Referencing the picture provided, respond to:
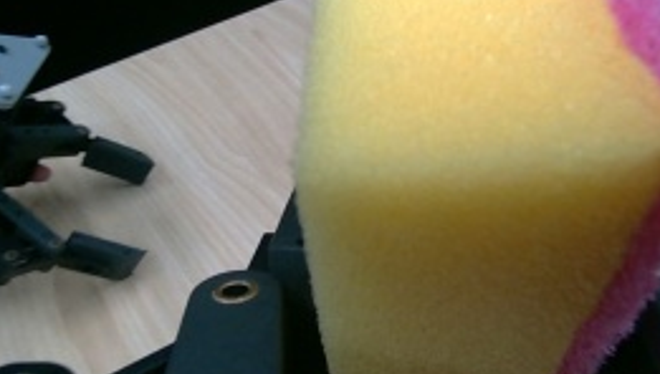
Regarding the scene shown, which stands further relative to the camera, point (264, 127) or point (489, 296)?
point (264, 127)

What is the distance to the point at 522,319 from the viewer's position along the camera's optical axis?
46 millimetres

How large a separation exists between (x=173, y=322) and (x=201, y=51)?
0.912 ft

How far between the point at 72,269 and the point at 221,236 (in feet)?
0.270

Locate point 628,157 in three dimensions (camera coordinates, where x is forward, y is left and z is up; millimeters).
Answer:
(33, -19, 2)

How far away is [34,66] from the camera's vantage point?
0.944 feet

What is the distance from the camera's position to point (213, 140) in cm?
41.5

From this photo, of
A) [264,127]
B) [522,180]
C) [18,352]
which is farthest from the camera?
[264,127]

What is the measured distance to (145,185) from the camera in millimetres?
388

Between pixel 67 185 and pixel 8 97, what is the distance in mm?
141

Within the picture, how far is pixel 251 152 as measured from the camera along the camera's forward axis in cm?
40.0

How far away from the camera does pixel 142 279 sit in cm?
33.2

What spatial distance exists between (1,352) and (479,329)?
330mm

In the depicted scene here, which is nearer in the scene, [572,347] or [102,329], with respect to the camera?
[572,347]

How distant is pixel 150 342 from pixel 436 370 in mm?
275

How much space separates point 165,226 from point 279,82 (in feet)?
0.530

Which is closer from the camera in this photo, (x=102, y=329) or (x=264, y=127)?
(x=102, y=329)

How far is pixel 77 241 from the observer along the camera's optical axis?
0.303 meters

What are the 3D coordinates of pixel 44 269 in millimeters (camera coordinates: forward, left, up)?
(301, 147, -43)

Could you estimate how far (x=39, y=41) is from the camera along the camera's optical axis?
301mm

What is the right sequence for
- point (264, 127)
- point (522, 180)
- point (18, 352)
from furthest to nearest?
point (264, 127)
point (18, 352)
point (522, 180)

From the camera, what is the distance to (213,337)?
2.67 inches

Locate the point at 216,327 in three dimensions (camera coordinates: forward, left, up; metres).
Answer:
(0.070, 0.014, -0.018)
